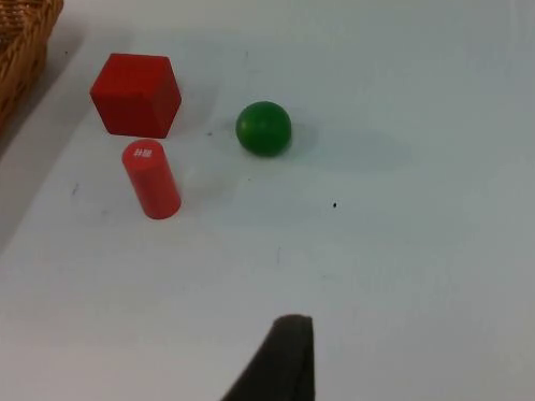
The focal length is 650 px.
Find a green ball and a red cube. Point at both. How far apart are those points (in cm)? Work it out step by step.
Green ball: at (262, 125), depth ≈ 49.9 cm
Red cube: at (135, 94), depth ≈ 50.6 cm
Difference across the image ≈ 10.1 cm
Depth difference = 50.6 - 49.9 = 0.7 cm
Straight-line distance = √(difference across the image² + depth difference²) = √(10.1² + 0.7²) = 10.1 cm
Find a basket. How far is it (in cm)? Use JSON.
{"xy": [31, 4], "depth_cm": 57.5}
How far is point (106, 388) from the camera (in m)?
0.404
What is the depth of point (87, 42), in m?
0.627
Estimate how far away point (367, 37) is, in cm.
62.4
